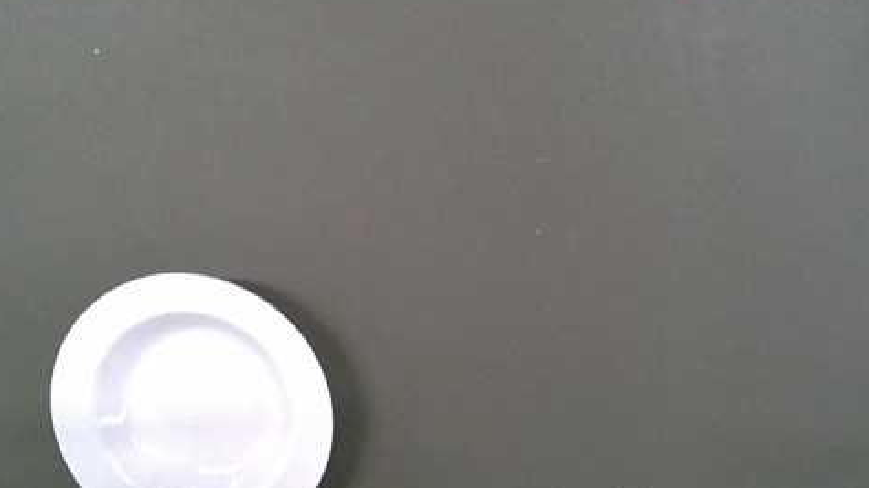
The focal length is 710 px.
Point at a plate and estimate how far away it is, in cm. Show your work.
Pixel: (187, 386)
Endpoints: (53, 370), (330, 445)
Span in the image = √((330 - 53)² + (445 - 370)²) = 287 px
Real span ≈ 21.9 cm
Depth = focal length × real span / span in the image = 710 × 21.9 / 287 = 54.2 cm
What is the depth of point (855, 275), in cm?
51.5
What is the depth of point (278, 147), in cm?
52.8
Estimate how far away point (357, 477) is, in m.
0.567
